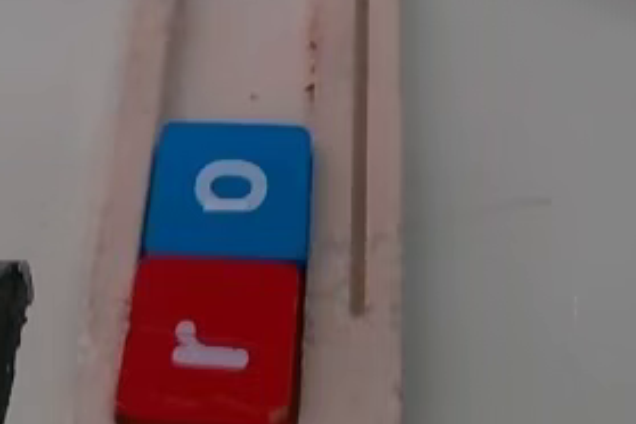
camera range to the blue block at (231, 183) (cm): 18
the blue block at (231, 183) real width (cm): 3
